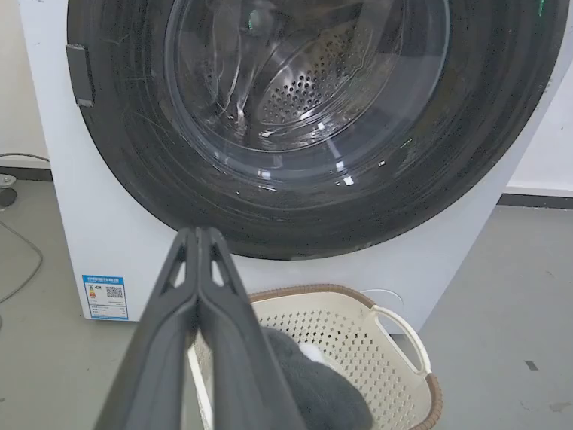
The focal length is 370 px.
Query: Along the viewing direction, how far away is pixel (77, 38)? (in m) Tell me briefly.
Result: Pixel (77, 38) sits 0.343 m from the camera.
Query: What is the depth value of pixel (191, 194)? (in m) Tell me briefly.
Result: The image puts pixel (191, 194) at a depth of 0.470 m.
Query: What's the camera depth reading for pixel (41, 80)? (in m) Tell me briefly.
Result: The camera sees pixel (41, 80) at a depth of 0.380 m.
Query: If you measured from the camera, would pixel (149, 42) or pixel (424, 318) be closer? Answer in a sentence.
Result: In the comparison between pixel (149, 42) and pixel (424, 318), the closer to the camera is pixel (149, 42).
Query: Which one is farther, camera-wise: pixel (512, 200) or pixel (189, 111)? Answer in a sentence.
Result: In this photo, of pixel (512, 200) and pixel (189, 111), the more distant one is pixel (512, 200).
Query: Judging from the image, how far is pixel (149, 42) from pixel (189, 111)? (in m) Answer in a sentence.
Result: A straight line from pixel (149, 42) to pixel (189, 111) would be 0.102 m long.
